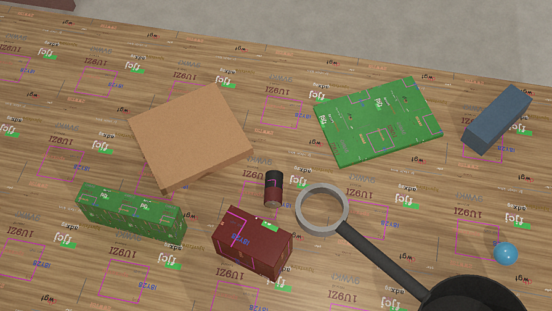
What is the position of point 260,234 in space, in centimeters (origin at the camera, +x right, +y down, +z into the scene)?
(-2.6, 12.9, 100.5)

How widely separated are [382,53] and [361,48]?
8.2cm

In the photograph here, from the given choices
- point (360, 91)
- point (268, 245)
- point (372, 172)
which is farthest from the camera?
point (360, 91)

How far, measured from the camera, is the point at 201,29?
240.8cm

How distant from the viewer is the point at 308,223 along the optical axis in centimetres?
107.0

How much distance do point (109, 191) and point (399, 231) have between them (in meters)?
0.50

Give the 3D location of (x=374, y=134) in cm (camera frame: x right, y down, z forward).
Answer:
(18.7, -4.0, 117.0)

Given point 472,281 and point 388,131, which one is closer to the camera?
point 472,281

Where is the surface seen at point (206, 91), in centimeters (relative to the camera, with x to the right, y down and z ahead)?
(-13.7, -12.5, 121.1)

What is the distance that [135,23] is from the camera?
2434 mm

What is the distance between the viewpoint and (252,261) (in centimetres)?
100.6

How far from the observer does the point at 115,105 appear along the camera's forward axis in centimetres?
123.2

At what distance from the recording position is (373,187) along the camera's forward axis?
1126mm

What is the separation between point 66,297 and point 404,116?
69.2 cm

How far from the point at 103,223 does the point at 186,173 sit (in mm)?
169

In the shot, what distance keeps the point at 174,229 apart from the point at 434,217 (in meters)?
0.45

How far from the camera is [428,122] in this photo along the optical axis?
1179 mm

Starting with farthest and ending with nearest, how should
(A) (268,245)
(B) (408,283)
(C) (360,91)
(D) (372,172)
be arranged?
(C) (360,91), (D) (372,172), (A) (268,245), (B) (408,283)

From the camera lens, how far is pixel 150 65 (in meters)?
1.28

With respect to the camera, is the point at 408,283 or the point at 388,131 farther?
the point at 388,131

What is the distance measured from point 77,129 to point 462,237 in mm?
747

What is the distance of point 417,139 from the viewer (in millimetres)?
1162
